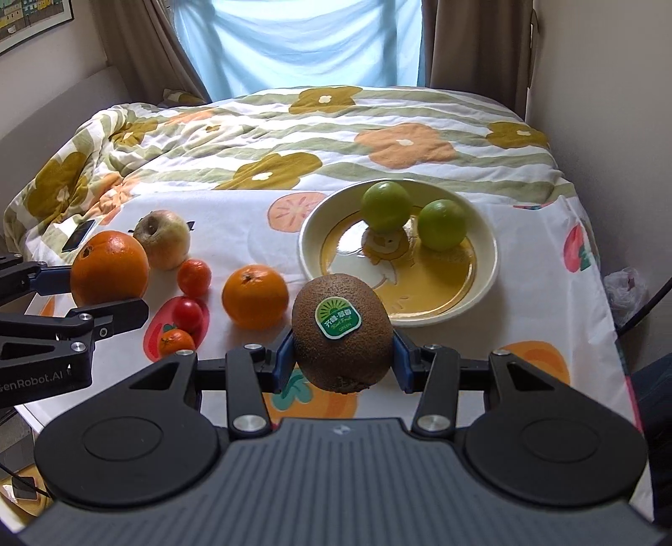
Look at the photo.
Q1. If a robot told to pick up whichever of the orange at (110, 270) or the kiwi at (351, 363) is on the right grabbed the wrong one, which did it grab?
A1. the orange

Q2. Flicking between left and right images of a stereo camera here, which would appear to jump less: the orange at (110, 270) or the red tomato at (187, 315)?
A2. the red tomato

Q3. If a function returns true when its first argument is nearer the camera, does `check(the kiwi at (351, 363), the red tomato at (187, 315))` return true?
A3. yes

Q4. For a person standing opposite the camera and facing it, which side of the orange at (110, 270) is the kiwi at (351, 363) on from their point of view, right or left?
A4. left

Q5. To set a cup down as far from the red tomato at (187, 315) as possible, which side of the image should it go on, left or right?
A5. right

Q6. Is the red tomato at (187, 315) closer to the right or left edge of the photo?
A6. left

